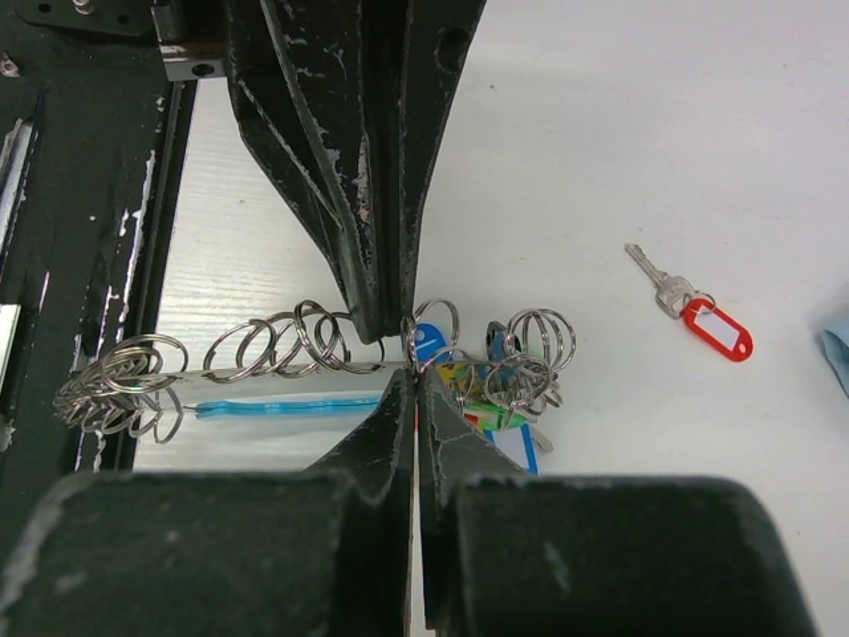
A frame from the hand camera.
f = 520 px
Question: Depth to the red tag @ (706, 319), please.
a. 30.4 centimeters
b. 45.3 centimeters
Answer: a. 30.4 centimeters

